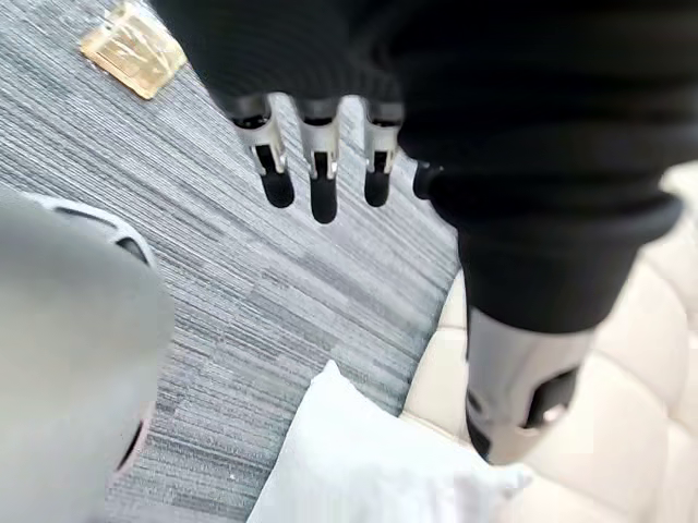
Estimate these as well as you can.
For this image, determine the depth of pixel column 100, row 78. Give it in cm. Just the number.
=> 48.8
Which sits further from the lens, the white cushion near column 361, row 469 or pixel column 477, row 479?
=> white cushion near column 361, row 469
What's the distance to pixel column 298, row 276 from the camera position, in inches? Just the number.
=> 26.0
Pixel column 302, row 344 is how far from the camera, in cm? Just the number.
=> 65.6
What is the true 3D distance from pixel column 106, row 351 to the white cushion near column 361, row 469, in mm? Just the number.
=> 375
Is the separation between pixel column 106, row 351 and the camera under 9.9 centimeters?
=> no
